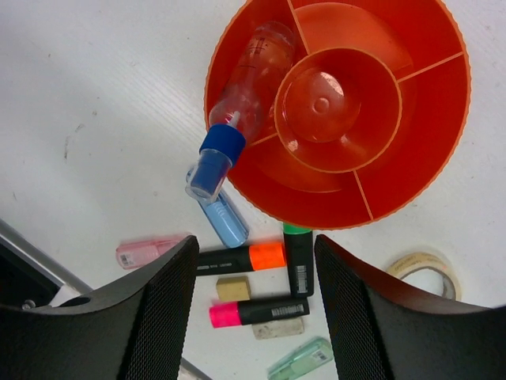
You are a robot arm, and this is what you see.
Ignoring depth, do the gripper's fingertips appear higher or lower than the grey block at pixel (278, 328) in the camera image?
In the camera image, the gripper's fingertips appear higher than the grey block at pixel (278, 328).
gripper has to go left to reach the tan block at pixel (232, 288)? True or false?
true
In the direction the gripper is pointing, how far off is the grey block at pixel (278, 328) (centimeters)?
Approx. 2cm.
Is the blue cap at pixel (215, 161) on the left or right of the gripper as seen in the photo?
It's left for the blue cap at pixel (215, 161).
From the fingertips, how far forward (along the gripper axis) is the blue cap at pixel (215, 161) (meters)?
0.04m or so.
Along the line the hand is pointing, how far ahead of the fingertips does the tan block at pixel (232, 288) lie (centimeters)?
5cm.
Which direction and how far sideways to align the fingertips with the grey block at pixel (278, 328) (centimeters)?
For the grey block at pixel (278, 328): 2cm right.
